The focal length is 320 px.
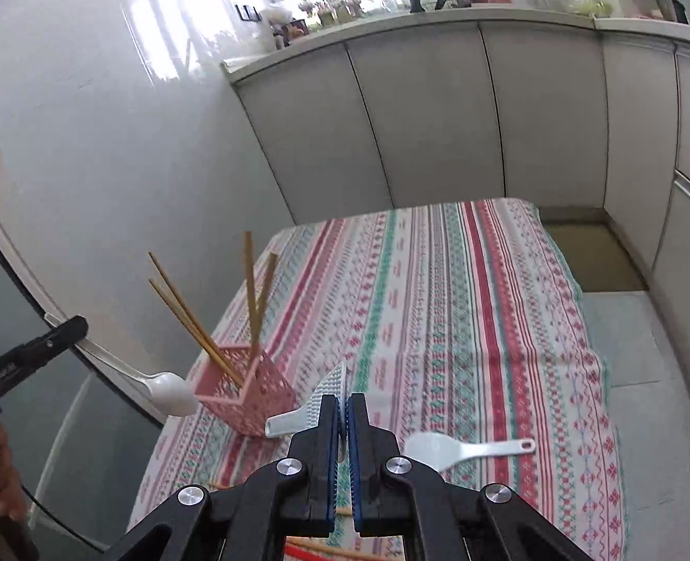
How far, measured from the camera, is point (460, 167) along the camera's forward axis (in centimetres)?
96.9

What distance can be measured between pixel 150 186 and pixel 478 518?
79.9 cm

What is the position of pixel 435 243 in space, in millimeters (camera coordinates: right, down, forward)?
(161, -68, 557)

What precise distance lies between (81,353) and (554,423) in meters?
0.62

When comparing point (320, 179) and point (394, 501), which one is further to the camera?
point (320, 179)

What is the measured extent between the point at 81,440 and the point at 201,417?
0.696ft

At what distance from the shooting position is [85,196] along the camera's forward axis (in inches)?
18.14

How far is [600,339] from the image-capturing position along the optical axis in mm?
611

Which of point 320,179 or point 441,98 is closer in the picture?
point 441,98

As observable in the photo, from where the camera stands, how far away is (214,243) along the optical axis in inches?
32.75

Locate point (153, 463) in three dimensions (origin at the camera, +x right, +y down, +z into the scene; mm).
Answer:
(-283, 256, 346)

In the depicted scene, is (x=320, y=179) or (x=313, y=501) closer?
(x=313, y=501)

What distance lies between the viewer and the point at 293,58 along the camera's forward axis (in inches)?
32.80

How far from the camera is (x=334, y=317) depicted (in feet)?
1.60

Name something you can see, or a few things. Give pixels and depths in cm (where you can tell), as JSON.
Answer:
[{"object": "pink basket", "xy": [244, 393], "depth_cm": 28.5}, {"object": "grey rice paddle", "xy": [314, 411]}, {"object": "white spoon", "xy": [168, 393], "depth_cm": 20.7}, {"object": "white rice paddle", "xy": [462, 450], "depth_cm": 27.1}, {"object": "glossy white door", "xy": [110, 165], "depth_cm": 51.4}, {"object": "striped tablecloth", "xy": [473, 321], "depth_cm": 40.2}]

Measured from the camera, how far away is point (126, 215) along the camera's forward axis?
22.09 inches

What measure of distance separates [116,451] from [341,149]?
1.04 meters

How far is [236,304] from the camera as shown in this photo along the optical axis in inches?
23.44
